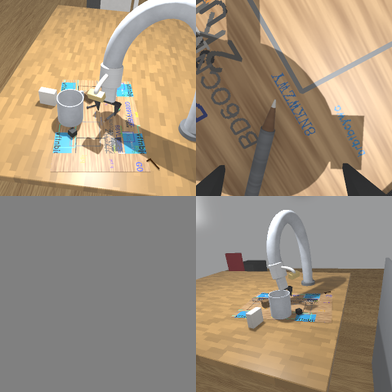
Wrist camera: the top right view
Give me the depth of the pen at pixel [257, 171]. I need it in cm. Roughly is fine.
15
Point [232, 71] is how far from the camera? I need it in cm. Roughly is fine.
14
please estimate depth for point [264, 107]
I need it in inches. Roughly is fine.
6
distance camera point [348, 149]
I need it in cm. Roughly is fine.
15
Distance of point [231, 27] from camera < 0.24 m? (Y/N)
Y.
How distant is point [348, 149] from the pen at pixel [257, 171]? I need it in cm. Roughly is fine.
5
